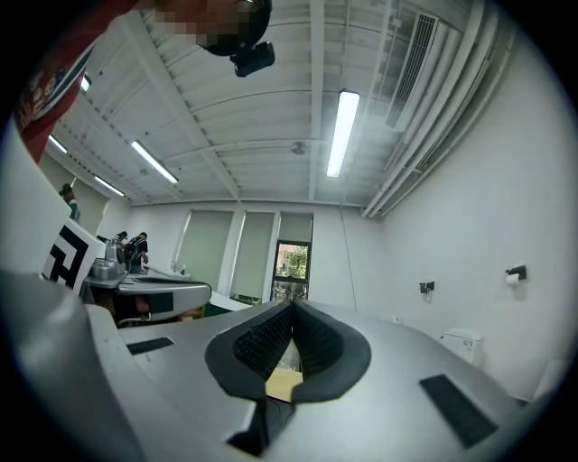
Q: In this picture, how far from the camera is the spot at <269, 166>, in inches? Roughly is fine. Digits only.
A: 100
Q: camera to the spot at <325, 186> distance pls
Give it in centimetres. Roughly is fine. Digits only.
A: 287
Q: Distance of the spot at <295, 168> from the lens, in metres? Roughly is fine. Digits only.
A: 2.52
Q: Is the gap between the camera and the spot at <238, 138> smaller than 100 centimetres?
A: nope
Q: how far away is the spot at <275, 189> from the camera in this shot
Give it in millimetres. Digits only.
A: 3267
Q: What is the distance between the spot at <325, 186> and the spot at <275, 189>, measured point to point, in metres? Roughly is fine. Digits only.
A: 1.22
